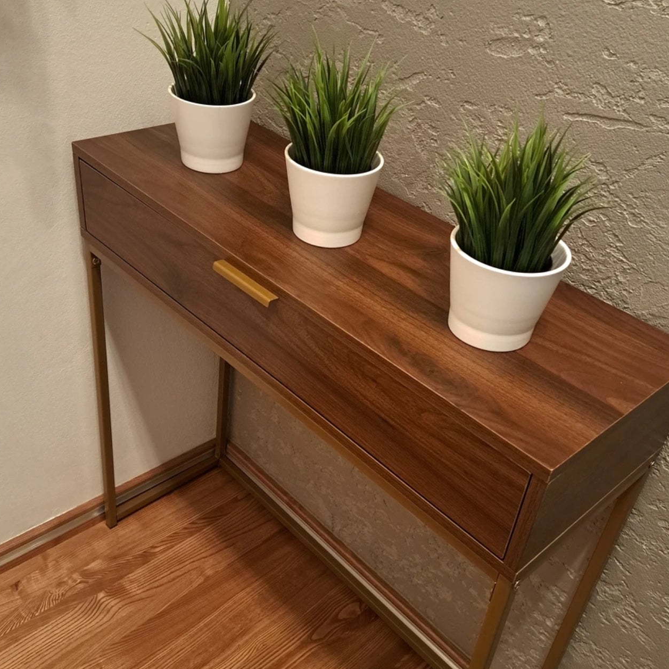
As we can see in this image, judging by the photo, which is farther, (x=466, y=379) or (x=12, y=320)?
(x=12, y=320)

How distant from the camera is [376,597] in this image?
143 cm

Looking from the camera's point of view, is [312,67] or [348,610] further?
[348,610]

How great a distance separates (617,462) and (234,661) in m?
0.85

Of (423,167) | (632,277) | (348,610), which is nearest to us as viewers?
(632,277)

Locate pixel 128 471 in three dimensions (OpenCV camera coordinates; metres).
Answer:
(-0.46, 0.30, 1.59)

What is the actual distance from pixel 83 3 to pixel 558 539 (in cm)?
98

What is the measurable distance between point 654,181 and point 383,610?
0.97m

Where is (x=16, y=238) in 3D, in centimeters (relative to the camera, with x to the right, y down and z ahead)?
(-52, -16, 116)

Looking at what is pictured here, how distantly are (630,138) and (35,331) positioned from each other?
39.2 inches

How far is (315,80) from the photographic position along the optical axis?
893 mm

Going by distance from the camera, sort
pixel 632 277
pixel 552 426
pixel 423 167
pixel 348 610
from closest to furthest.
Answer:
pixel 552 426 < pixel 632 277 < pixel 423 167 < pixel 348 610

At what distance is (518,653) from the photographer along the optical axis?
121 centimetres

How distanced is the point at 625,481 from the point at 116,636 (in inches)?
38.1

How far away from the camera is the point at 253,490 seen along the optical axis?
1.65 metres

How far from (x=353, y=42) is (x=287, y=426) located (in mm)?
773

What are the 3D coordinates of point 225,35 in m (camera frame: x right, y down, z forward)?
(-0.15, -0.42, 1.01)

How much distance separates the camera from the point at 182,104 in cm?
101

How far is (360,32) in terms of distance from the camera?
106 centimetres

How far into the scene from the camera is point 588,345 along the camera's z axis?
817 mm

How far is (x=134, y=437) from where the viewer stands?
5.10 feet

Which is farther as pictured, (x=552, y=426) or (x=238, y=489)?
(x=238, y=489)

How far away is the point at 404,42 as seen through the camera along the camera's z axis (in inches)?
39.6
